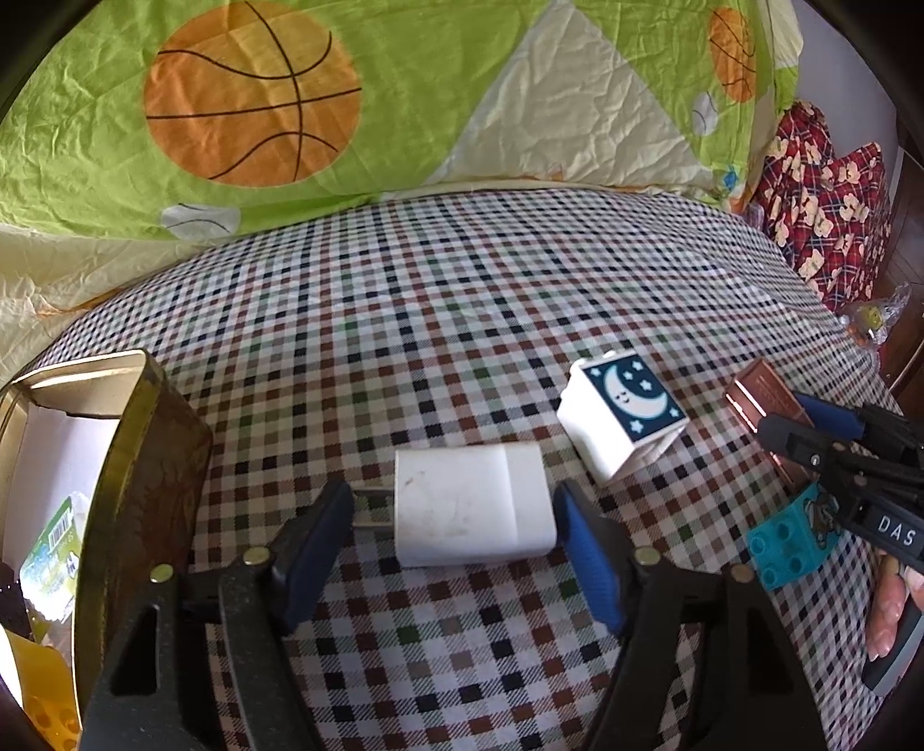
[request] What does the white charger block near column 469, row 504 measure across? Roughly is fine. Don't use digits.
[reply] five centimetres
